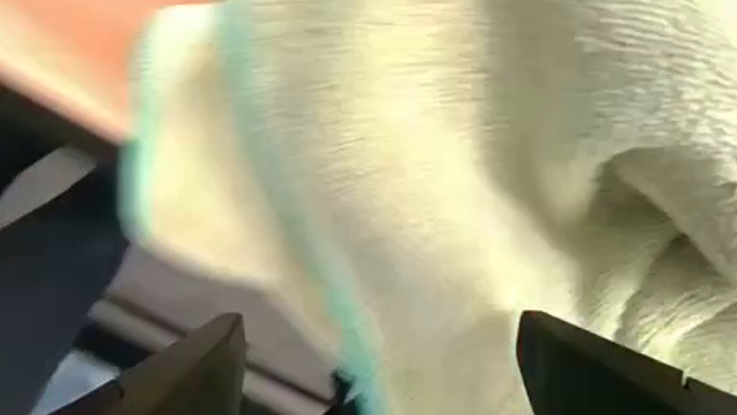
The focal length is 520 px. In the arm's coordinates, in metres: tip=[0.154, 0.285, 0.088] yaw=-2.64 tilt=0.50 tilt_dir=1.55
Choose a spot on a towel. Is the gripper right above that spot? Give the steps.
Towel: at (470, 138)
Going straight down, the gripper lands at: (410, 248)
Error right in the image ~ 0.009 m
Error up in the image ~ 0.022 m
Image right, in the arm's axes = (cos(yaw), sin(yaw)) = (cos(-2.64), sin(-2.64)) = (-0.877, -0.481)
Image up, in the arm's axes = (-sin(yaw), cos(yaw)) = (0.481, -0.877)
Move = error right * image right + error up * image up = 0.009 * (-0.877, -0.481) + 0.022 * (0.481, -0.877) = (0.003, -0.024) m
New position = tip + move = (0.154, 0.285) + (0.003, -0.024) = (0.157, 0.261) m
Length of the move = sqrt(0.003**2 + (-0.024)**2) = 0.024 m
Lined up (within 0.02 m)? 0.024 >= 0.02, so no
